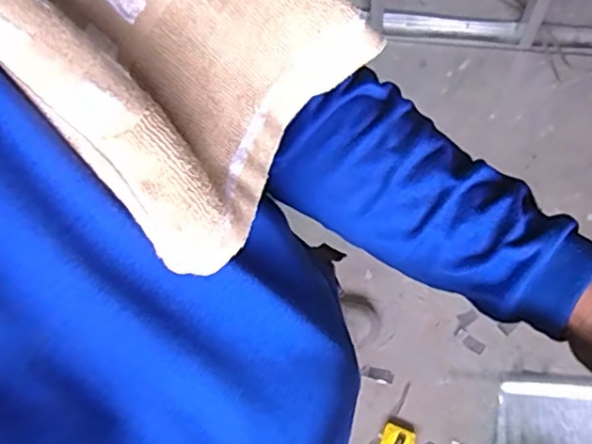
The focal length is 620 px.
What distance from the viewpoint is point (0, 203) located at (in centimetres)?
19.9

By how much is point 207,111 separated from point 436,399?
118.8cm

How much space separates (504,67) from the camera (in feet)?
5.329

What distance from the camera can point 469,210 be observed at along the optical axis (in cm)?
36.2

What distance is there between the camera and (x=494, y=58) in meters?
1.640

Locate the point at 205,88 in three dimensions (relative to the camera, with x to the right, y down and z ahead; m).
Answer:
(-0.035, -0.052, 0.248)

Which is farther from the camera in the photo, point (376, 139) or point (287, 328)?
point (376, 139)

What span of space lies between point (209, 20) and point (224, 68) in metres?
0.020

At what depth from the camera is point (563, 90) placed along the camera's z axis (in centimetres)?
152.9

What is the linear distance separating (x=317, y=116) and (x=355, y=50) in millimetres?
125

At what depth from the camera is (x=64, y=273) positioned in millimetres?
218

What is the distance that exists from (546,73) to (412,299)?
68.0cm

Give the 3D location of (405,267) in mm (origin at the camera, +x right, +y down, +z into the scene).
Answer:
(74, 31, 417)

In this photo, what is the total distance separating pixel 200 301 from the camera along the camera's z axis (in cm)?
27.1

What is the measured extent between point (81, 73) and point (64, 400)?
118mm

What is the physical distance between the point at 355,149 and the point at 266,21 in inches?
5.83

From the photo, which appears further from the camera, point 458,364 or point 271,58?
point 458,364

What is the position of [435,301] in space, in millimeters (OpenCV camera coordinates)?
(327, 186, 1435)

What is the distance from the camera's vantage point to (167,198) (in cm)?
21.9

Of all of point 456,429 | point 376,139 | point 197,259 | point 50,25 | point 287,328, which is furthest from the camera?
point 456,429

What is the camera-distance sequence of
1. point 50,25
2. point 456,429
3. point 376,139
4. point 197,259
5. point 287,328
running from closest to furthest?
1. point 50,25
2. point 197,259
3. point 287,328
4. point 376,139
5. point 456,429

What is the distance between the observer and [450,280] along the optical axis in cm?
39.1

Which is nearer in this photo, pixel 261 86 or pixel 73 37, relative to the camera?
pixel 73 37
